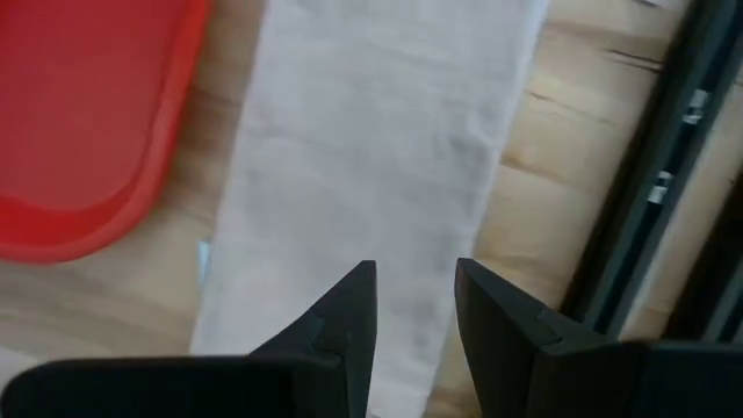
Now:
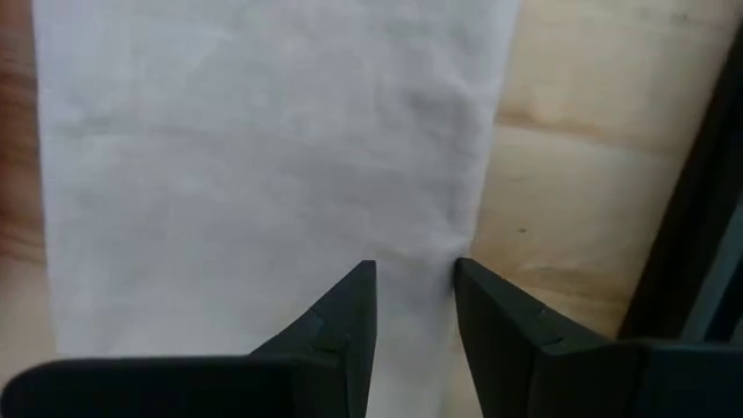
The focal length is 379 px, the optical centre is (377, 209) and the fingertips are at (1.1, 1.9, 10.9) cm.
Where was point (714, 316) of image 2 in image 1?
[611, 292]
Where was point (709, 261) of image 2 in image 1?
[611, 258]
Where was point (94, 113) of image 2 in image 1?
[273, 124]
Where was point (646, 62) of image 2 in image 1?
[584, 141]
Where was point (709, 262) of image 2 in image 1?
[611, 259]
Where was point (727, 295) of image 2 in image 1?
[618, 280]
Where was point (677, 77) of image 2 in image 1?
[601, 152]
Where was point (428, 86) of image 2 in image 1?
[463, 135]
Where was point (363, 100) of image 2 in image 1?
[425, 138]
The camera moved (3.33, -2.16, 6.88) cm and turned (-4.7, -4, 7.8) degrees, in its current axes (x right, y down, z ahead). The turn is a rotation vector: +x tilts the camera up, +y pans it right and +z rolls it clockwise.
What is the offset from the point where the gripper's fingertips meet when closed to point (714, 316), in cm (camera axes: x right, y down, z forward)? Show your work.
Same point in image 1: (611, 292)
Lens distortion: small
Without the rotation = (611, 292) rotated by (4.7, 4, -7.8) degrees = (654, 228)
Disparity in y = 228 - 316 = -88 px
Pixels from centre = 228 - 209 = 19 px
Depth = (focal length · move down - pixels from centre · move ahead) / disparity = (379 · (-2.16) - 19 · 6.88) / (-88) = (-818.64 - 130.72) / (-88) = -949.36 / (-88) = 10.8 cm
Right of the camera = (x - centre x) · depth / focal length = (714 - 377) · 10.8 / 379 = 9.6 cm
Down from the camera = (y - centre y) · depth / focal length = (316 - 209) · 10.8 / 379 = 3.0 cm
From the fingertips = (right, down, depth) - fingertips = (9.6, 3.0, 10.8) - (1.1, 1.9, 10.9) = (8.5, 1.1, -0.1) cm
If I closed now, would that point be between the fingertips? no
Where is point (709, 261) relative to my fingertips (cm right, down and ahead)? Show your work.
Same point in image 1: (611, 258)
Lens distortion: small
Without the rotation = (611, 258) rotated by (4.7, 4, -7.8) degrees = (651, 193)
Disparity in y = 193 - 261 = -68 px
Pixels from centre = 193 - 209 = -16 px
Depth = (focal length · move down - pixels from centre · move ahead) / disparity = (379 · (-2.16) - (-16) · 6.88) / (-68) = (-818.64 - (-110.08)) / (-68) = -708.56 / (-68) = 10.4 cm
Right of the camera ≈ 9.3 cm
Down from the camera ≈ 1.5 cm
From the fingertips = (right, down, depth) - fingertips = (9.3, 1.5, 10.4) - (1.1, 1.9, 10.9) = (8.2, -0.4, -0.5) cm
If I closed now, would that point be between the fingertips? no
